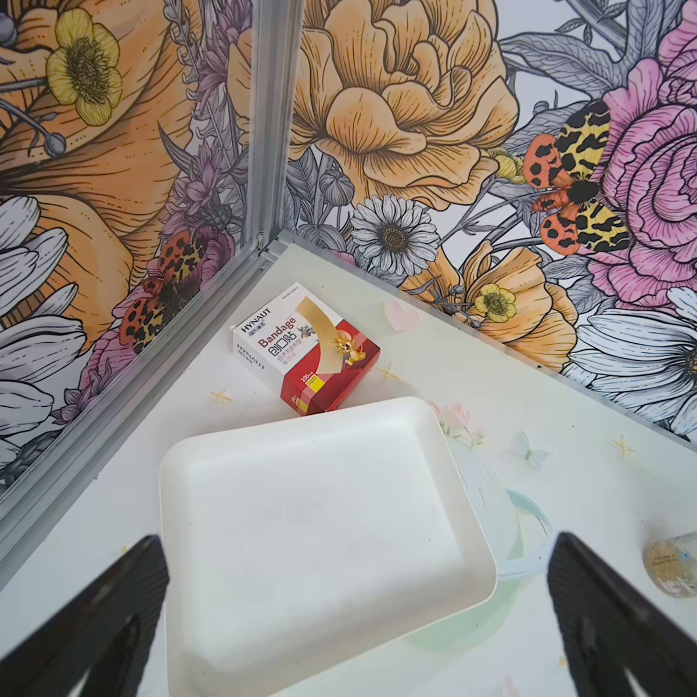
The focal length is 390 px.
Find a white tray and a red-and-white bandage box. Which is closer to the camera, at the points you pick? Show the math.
White tray: pixel (326, 543), depth ≈ 36.0 cm
Red-and-white bandage box: pixel (299, 344), depth ≈ 42.7 cm
Depths: 36.0 < 42.7
Closer: white tray
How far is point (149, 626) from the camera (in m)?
0.088
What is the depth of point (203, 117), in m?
0.393
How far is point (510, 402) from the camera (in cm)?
51.5
